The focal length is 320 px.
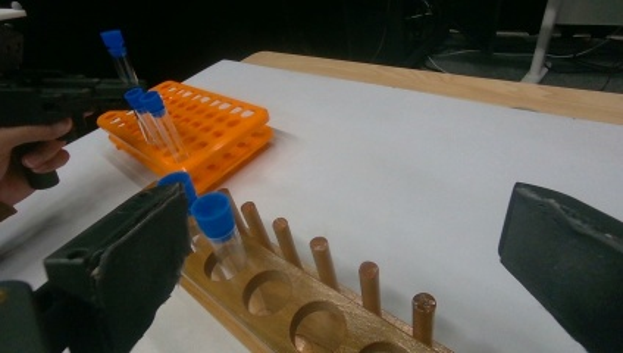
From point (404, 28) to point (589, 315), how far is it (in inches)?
69.38

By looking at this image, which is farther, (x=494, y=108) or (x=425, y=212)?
(x=494, y=108)

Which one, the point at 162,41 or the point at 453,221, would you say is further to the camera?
the point at 162,41

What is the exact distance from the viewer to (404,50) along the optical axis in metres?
1.659

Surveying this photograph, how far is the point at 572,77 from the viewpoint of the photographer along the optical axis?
1.461m

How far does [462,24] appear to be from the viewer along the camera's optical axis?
1767mm

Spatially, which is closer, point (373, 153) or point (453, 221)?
point (453, 221)

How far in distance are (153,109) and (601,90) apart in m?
1.766

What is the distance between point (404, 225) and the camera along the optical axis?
261 mm

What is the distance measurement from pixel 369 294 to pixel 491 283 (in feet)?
0.342

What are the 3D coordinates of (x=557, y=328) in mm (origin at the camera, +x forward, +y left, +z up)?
(185, -144, -89)

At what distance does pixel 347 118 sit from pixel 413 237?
194 mm

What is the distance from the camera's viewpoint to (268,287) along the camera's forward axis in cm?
15.8

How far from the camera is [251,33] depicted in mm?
1526

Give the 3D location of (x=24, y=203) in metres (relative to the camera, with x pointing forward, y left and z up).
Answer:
(0.404, 0.366, -0.035)

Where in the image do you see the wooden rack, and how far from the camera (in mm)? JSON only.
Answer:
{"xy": [294, 309], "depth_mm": 136}

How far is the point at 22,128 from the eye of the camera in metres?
0.271

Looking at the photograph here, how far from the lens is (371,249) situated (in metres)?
0.251
